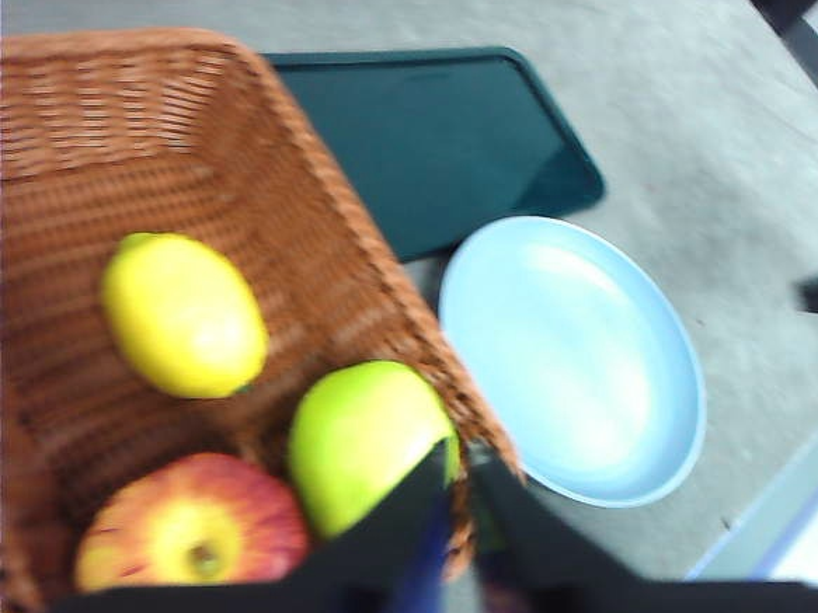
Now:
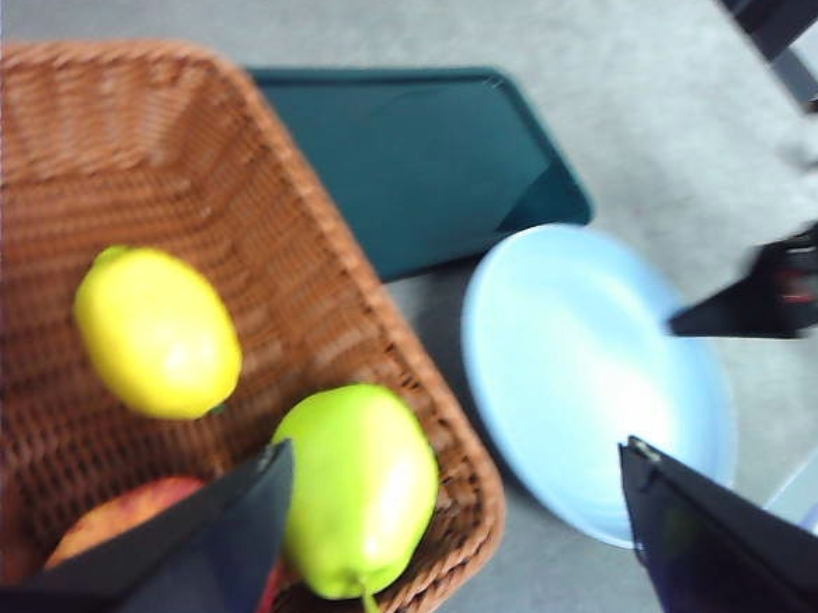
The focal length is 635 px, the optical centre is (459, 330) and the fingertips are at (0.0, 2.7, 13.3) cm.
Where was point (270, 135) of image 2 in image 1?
[289, 120]
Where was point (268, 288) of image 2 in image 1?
[289, 270]
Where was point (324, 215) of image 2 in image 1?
[343, 196]
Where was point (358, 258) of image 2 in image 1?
[376, 238]
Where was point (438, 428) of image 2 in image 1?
[457, 402]
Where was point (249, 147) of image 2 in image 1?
[268, 133]
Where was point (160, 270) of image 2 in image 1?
[186, 253]
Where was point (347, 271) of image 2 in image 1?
[365, 251]
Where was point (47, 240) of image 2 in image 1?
[71, 229]
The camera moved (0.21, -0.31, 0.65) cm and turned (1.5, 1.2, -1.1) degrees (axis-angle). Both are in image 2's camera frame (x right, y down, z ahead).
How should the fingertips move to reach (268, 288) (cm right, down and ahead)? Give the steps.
Same point in image 1: (289, 270)
Lens distortion: small
With the camera's turn undone = (289, 270) rotated by (-1.5, -1.2, 1.1) degrees = (276, 283)
Shift in x = 276 − 268 = 8 px, too small to triangulate
Depth by eye ≈ 33.3 cm
Right of the camera = (x − centre x) × depth ÷ focal length = (268 − 459) × 33.3 ÷ 635 = -10.0 cm
Down from the camera = (y − centre y) × depth ÷ focal length = (288 − 330) × 33.3 ÷ 635 = -2.2 cm
Offset = (right, down, depth) − fingertips = (-10.0, -2.2, 33.3) − (0.0, 2.7, 13.3) = (-10.0, -4.9, 20.0) cm
Would the fingertips close on that exact spot? no
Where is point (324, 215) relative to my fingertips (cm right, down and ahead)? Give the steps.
Same point in image 1: (343, 196)
Lens distortion: small
With the camera's turn undone = (343, 196) rotated by (-1.5, -1.2, 1.1) degrees = (332, 210)
Shift in x = 332 − 324 = 8 px, too small to triangulate
Depth by eye ≈ 31.5 cm
Right of the camera = (x − centre x) × depth ÷ focal length = (324 − 459) × 31.5 ÷ 635 = -6.7 cm
Down from the camera = (y − centre y) × depth ÷ focal length = (215 − 330) × 31.5 ÷ 635 = -5.7 cm
Offset = (right, down, depth) − fingertips = (-6.7, -5.7, 31.5) − (0.0, 2.7, 13.3) = (-6.7, -8.4, 18.2) cm
Would the fingertips close on that exact spot? no
